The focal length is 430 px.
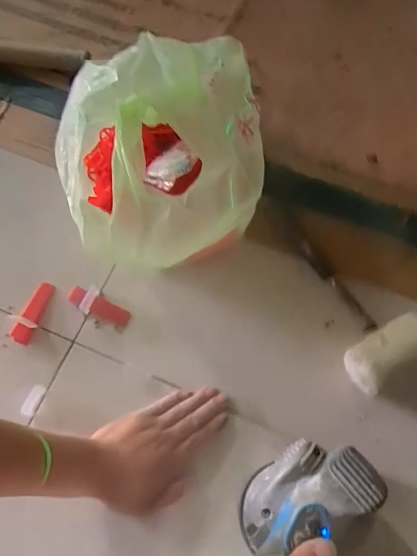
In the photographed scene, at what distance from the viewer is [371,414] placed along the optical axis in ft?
1.782

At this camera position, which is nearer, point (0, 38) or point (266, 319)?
point (266, 319)

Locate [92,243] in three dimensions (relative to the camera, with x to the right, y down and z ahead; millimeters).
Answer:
(-140, -41, 514)

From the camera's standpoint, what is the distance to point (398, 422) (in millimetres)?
535

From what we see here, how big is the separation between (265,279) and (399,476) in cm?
29.6

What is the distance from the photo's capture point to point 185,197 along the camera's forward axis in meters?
0.465

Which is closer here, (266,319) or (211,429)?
(211,429)

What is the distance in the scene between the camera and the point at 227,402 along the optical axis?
0.531 meters

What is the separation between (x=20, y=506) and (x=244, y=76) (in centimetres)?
60.6

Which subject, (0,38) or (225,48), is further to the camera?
(0,38)

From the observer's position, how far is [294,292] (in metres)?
0.589

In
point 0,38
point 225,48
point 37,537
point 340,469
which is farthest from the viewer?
point 0,38

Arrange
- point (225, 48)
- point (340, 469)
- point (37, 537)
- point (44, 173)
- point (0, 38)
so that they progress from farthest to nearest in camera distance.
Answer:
point (0, 38), point (44, 173), point (225, 48), point (37, 537), point (340, 469)

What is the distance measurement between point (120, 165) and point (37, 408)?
1.040ft

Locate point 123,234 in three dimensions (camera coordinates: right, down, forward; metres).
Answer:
(-0.097, -0.049, 0.490)

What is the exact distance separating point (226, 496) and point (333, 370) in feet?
0.669

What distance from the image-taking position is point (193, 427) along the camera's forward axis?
508 mm

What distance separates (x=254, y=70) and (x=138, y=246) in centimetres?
41.1

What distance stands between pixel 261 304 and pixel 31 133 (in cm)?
43.4

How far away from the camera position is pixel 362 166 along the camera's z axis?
72.8cm

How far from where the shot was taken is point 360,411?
545 mm

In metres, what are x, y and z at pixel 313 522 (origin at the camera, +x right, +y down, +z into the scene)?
(0.101, 0.234, 0.410)

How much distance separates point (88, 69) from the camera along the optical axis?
46.4cm
